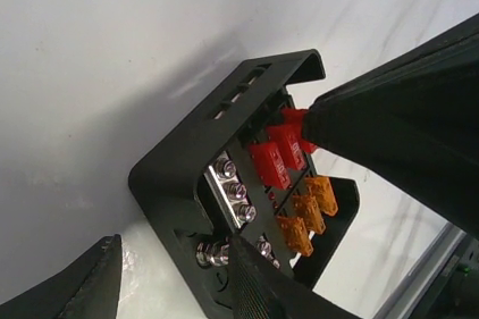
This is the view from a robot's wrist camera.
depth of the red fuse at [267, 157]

around 16.0 cm

